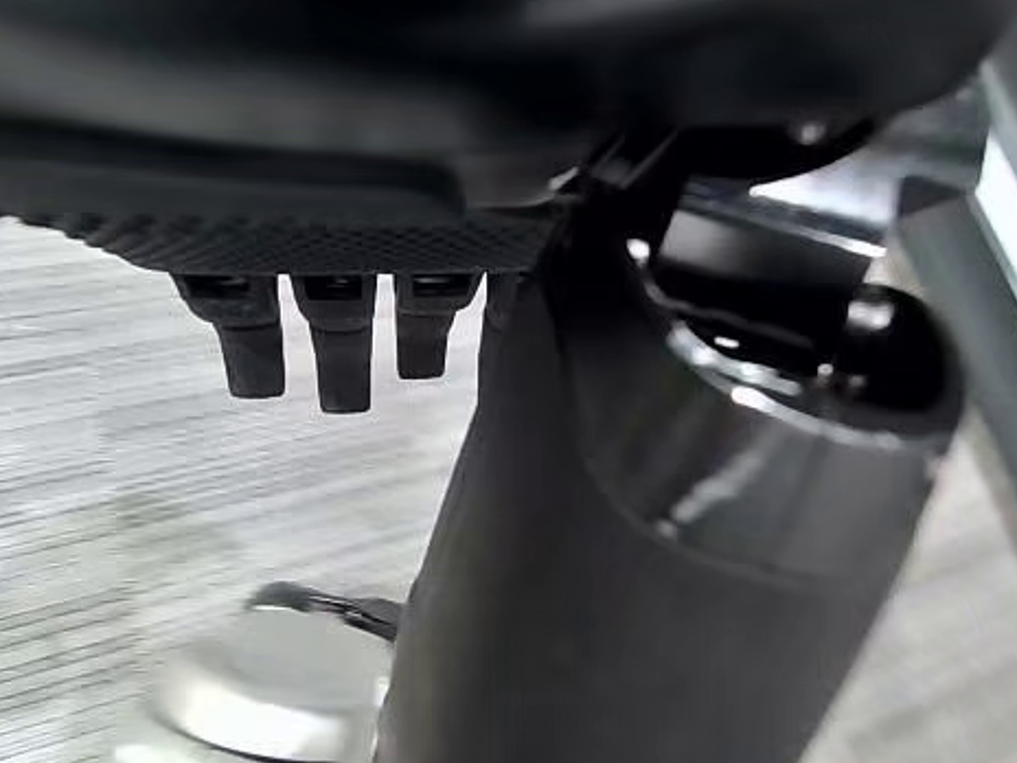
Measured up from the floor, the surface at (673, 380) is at 58.9 centimeters.
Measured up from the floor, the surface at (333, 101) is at 58.9 centimeters.
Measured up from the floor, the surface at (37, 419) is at 0.0 centimeters.
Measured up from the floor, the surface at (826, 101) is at 60.1 centimeters.
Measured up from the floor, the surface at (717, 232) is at 59.3 centimeters.
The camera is 64.0 centimeters above the floor.
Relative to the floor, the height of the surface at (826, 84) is 60.3 centimeters.
